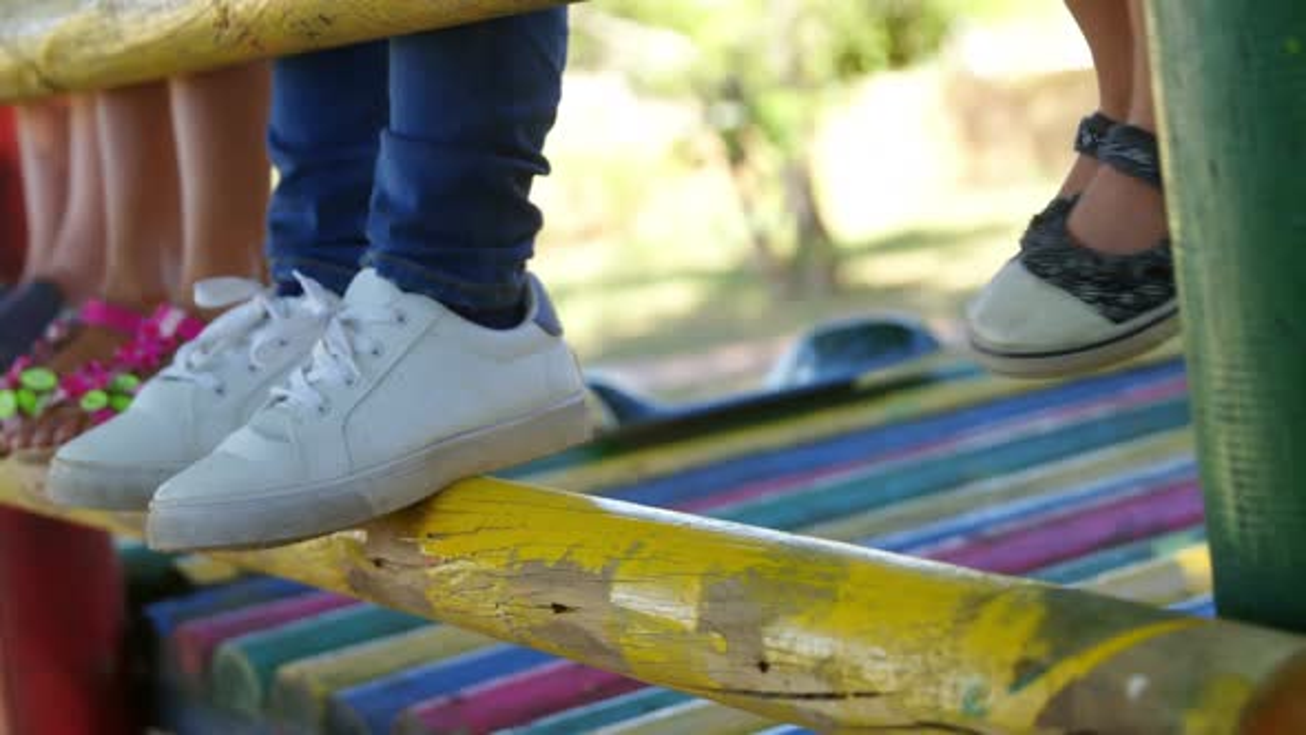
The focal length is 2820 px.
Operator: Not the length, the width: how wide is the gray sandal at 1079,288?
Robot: 0.08 metres
